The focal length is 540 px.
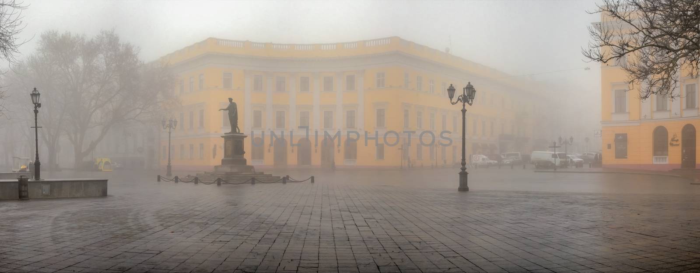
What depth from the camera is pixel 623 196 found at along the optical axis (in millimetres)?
16234

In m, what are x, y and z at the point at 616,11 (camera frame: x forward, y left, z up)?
(15.04, -7.37, 3.48)

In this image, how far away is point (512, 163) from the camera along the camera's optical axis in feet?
174

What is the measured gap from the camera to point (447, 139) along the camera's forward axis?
205 feet

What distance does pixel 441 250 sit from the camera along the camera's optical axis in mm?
7066

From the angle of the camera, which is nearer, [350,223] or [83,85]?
[350,223]

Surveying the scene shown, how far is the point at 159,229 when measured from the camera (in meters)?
9.07

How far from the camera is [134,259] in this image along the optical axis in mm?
6484

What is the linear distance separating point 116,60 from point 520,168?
3990 cm

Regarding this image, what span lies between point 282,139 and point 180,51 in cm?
1548

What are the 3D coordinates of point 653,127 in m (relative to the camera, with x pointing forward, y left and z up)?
(42.28, -23.63, 0.68)

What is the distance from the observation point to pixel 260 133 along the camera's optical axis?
56.4 m

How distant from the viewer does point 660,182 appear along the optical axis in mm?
26734

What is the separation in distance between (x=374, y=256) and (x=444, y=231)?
8.03 feet

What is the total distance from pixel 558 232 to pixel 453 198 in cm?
719

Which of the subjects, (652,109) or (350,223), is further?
(652,109)

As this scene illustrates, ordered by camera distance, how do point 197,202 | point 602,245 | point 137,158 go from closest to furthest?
point 602,245, point 197,202, point 137,158

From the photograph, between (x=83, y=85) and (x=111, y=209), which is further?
(x=83, y=85)

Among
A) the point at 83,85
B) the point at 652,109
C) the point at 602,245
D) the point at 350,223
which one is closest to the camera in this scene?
the point at 602,245

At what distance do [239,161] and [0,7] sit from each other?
13.3 meters

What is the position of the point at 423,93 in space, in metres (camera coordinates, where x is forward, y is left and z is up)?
(58.16, -7.90, 4.64)

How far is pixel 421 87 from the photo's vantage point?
190ft

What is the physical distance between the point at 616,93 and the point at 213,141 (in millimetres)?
37054
